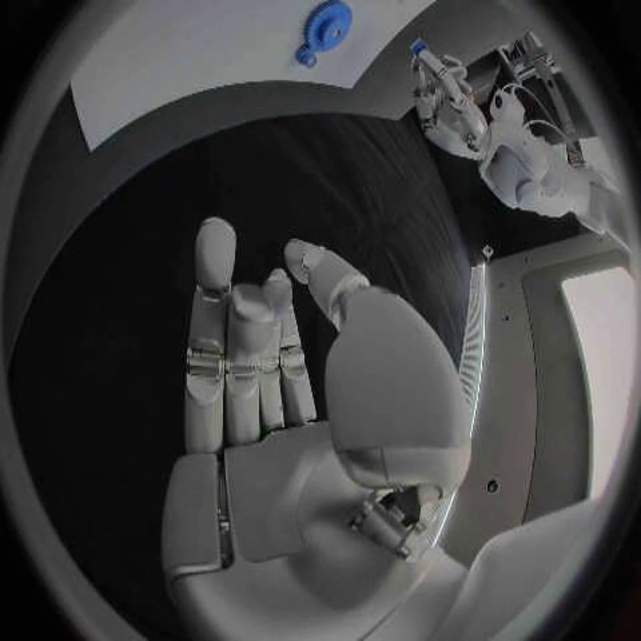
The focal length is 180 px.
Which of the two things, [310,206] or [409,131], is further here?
[409,131]

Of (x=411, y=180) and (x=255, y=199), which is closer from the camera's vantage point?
(x=255, y=199)

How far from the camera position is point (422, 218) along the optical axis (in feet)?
4.187

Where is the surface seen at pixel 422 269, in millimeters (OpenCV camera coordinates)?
(809, -307, 1200)

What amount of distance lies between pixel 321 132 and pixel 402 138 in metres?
1.110

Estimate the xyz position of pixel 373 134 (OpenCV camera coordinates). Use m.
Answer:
(0.420, -1.083, 1.004)

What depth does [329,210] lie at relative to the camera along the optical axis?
0.760 m

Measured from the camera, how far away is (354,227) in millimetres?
839

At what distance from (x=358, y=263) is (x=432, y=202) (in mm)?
1351

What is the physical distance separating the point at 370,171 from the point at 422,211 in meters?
0.676

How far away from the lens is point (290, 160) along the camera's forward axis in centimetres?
65.6

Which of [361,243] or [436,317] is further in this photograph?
[436,317]

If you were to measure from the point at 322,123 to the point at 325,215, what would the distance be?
49.5 cm

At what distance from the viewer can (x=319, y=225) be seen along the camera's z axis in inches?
28.64

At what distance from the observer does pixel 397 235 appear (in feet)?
3.404

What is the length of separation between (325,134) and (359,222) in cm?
44.3

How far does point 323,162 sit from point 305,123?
8.17 inches

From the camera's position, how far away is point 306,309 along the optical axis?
2.190ft

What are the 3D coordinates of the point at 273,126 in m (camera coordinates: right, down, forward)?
(-0.189, -0.691, 0.610)

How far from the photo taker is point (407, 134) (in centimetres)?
134.4

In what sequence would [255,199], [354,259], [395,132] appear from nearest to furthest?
[255,199]
[354,259]
[395,132]

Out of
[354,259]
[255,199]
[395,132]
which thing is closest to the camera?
[255,199]

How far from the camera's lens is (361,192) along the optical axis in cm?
88.3
